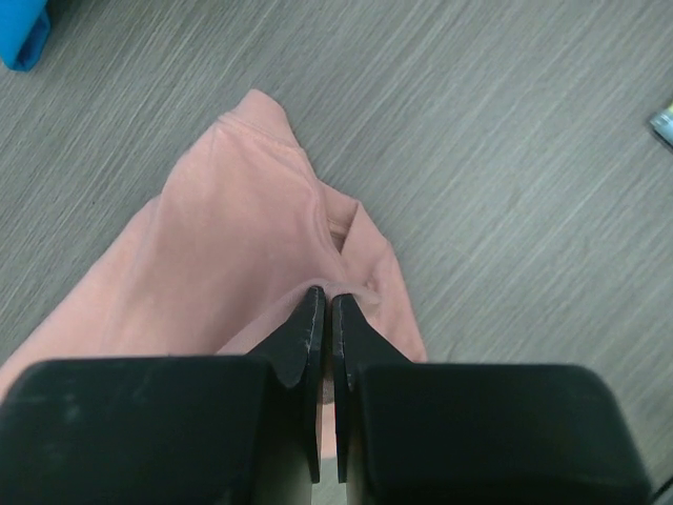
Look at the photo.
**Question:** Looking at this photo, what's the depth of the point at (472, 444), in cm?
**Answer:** Roughly 3.1 cm from the viewpoint.

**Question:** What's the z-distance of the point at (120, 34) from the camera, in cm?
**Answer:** Roughly 26.4 cm.

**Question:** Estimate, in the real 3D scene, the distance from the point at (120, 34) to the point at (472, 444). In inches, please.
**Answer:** Roughly 12.5 in.

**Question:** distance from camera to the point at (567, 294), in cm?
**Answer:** Somewhere near 24.9 cm.

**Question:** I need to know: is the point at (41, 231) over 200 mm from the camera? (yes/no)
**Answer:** yes

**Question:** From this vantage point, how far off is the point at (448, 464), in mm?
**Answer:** It's roughly 31 mm from the lens.

